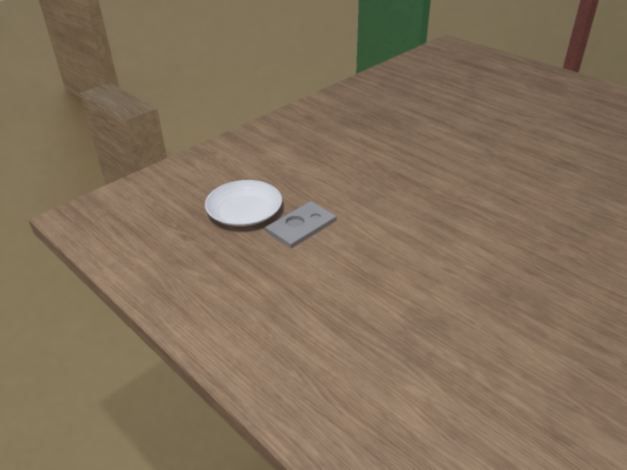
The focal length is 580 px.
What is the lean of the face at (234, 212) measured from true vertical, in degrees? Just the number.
90
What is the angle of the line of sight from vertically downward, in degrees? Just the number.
52
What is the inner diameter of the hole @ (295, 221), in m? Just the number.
0.03
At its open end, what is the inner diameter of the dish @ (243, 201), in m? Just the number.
0.11
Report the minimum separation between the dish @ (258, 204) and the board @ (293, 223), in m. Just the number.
0.01
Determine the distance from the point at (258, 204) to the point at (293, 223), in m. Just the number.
0.07
